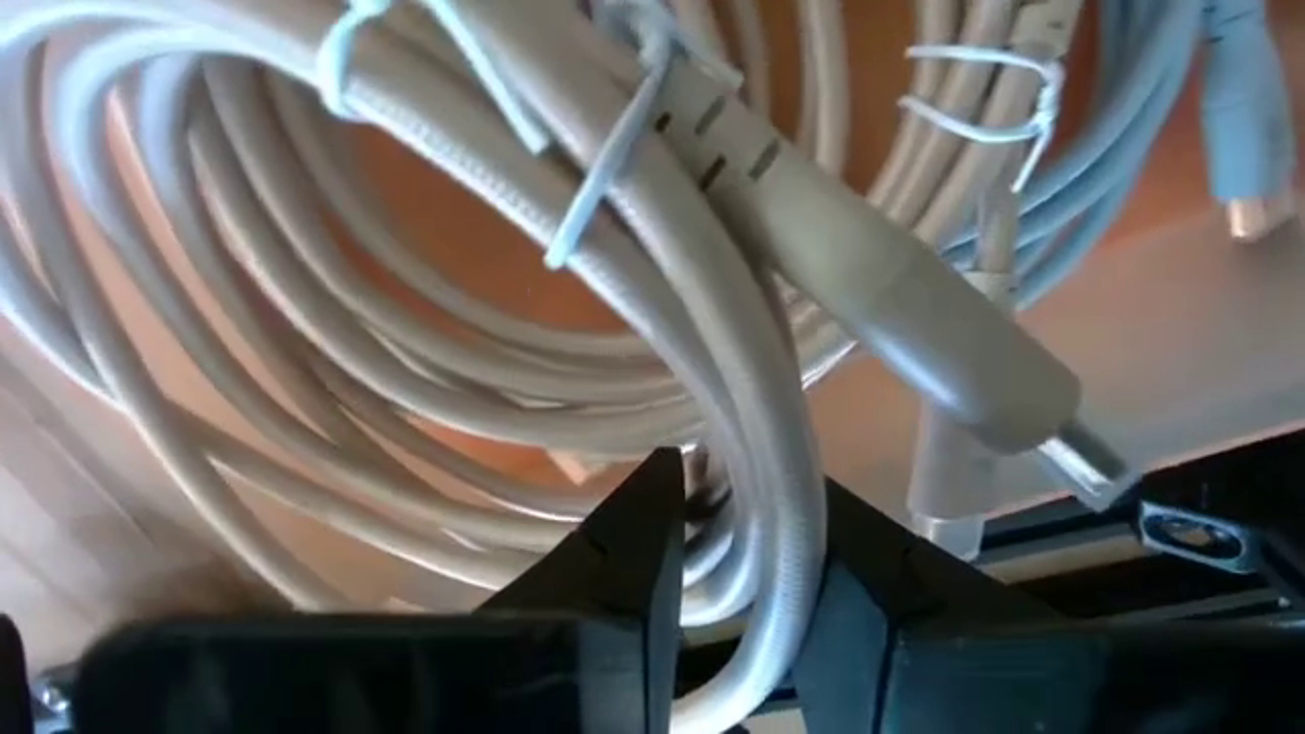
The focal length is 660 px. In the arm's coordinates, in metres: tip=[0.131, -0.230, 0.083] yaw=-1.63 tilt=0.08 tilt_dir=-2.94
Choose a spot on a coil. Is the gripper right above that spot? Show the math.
Coil: pixel (773, 582)
Spot straight below the gripper: (719, 488)
Error right in the picture ≈ 0.004 m
Error up in the picture ≈ 0.007 m, ignoring height (the point only appears below the landing spot because of the viewpoint)
Picture right, in the arm's axes = (cos(yaw), sin(yaw)) = (cos(-1.63), sin(-1.63)) = (-0.059, -0.998)
Picture up, in the arm's axes = (-sin(yaw), cos(yaw)) = (0.998, -0.059)
Move = error right · picture right + error up · picture up = 0.004 · (-0.059, -0.998) + 0.007 · (0.998, -0.059) = (0.007, -0.004) m
Goal = tip + move = (0.131, -0.230) + (0.007, -0.004) = (0.138, -0.234) m
Length of the move = √(0.007² + (-0.004)²) = 0.008 m
Lined up (within 0.02 m)? 0.008 < 0.02, so yes
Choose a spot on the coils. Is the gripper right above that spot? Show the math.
Coils: pixel (410, 347)
Spot straight below the gripper: (719, 488)
Error right in the picture ≈ -0.059 m
Error up in the picture ≈ 0.013 m
Picture right, in the arm's axes = (cos(yaw), sin(yaw)) = (cos(-1.63), sin(-1.63)) = (-0.059, -0.998)
Picture up, in the arm's axes = (-sin(yaw), cos(yaw)) = (0.998, -0.059)
Move = error right · picture right + error up · picture up = -0.059 · (-0.059, -0.998) + 0.013 · (0.998, -0.059) = (0.016, 0.058) m
Goal = tip + move = (0.131, -0.230) + (0.016, 0.058) = (0.147, -0.172) m
Length of the move = √(0.016² + 0.058²) = 0.060 m
Lined up (within 0.02 m)? 0.060 ≥ 0.02, so no
